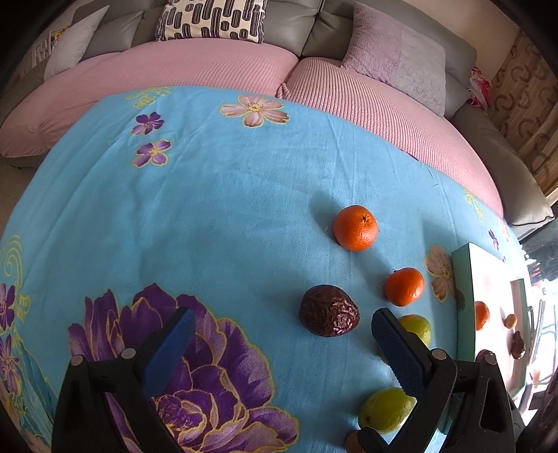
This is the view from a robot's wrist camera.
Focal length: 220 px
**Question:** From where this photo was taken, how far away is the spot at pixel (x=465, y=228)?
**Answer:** 247 mm

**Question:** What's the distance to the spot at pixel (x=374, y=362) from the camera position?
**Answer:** 138 mm

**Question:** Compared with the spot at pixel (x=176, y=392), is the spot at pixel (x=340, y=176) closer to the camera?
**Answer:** no

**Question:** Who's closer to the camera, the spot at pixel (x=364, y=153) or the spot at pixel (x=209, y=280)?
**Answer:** the spot at pixel (x=209, y=280)

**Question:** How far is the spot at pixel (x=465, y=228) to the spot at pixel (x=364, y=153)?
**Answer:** 205 mm

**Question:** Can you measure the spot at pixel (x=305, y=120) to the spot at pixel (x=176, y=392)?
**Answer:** 311 mm

